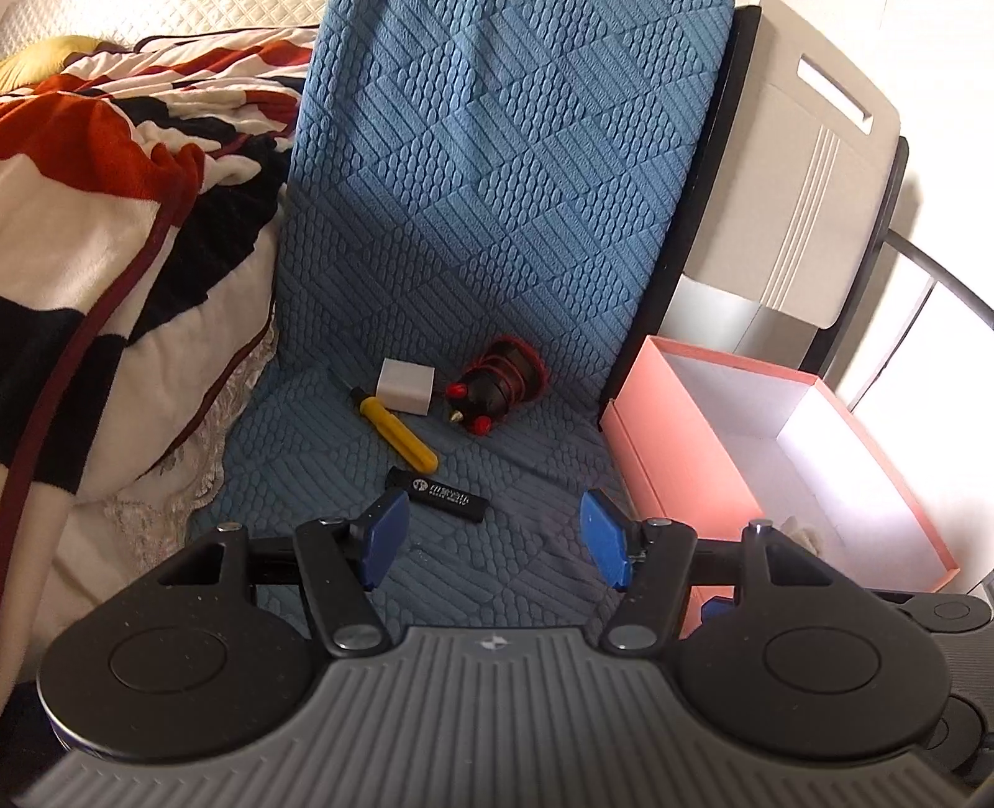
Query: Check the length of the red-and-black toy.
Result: About 10.2 cm.
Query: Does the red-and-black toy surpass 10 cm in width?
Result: No.
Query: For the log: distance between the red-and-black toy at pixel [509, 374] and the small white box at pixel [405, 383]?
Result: About 9.9 cm.
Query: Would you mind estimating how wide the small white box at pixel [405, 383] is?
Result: About 5.1 cm.
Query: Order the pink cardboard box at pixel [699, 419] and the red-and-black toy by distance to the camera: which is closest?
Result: The pink cardboard box.
